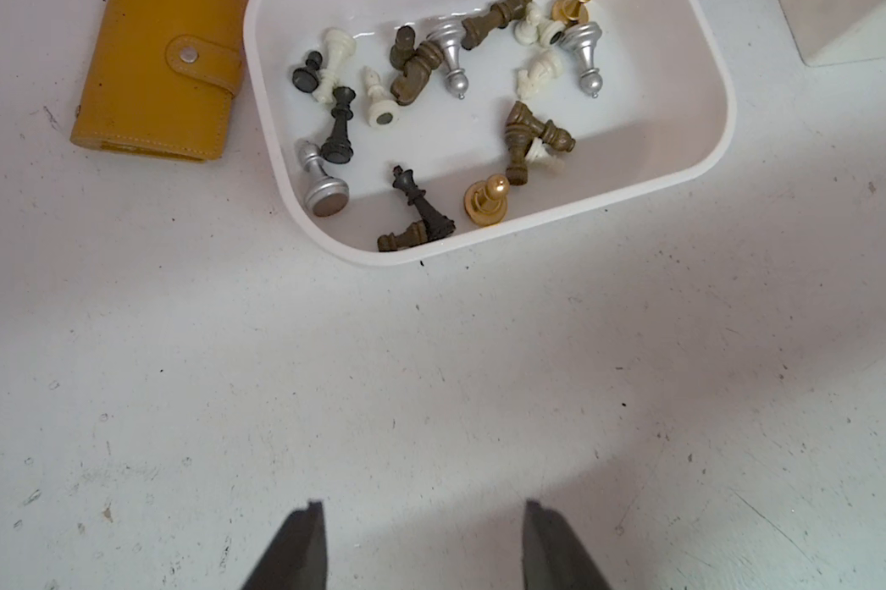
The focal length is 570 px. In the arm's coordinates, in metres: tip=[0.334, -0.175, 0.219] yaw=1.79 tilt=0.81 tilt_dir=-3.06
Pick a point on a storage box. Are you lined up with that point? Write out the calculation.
Storage box: at (713, 90)
Spot straight below the gripper: (363, 468)
Error right in the picture: about 0.185 m
Error up in the picture: about 0.183 m
Picture right, in the arm's axes = (cos(yaw), sin(yaw)) = (cos(1.79), sin(1.79)) = (-0.217, 0.976)
Picture up, in the arm's axes = (-sin(yaw), cos(yaw)) = (-0.976, -0.217)
Move = error right * picture right + error up * picture up = 0.185 * (-0.217, 0.976) + 0.183 * (-0.976, -0.217) = (-0.219, 0.141) m
Goal = tip + move = (0.334, -0.175) + (-0.219, 0.141) = (0.115, -0.034) m
Length of the move = sqrt((-0.219)^2 + 0.141^2) = 0.260 m
Lined up (within 0.02 m)? 0.260 >= 0.02, so no
